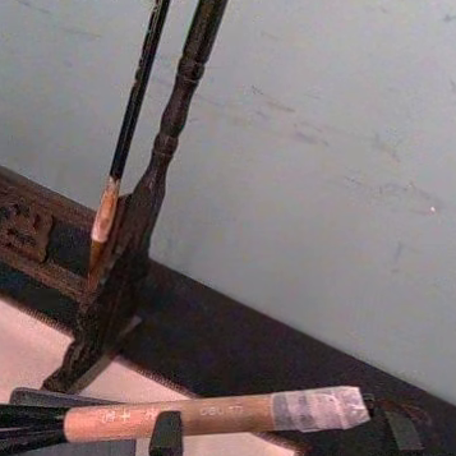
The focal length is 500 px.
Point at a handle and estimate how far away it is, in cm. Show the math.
Pixel: (337, 408)
Edge pixels: (64, 430), (366, 405)
Apparent size = sqrt((366 - 64)**2 + (430 - 405)**2) = 303 px
Physical size ~ 10.3 cm
Distance = focal length * physical size / apparent size = 500 * 10.3 / 303 = 17.0 cm
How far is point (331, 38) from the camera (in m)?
0.39
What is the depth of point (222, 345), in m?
0.41
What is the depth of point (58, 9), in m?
0.44
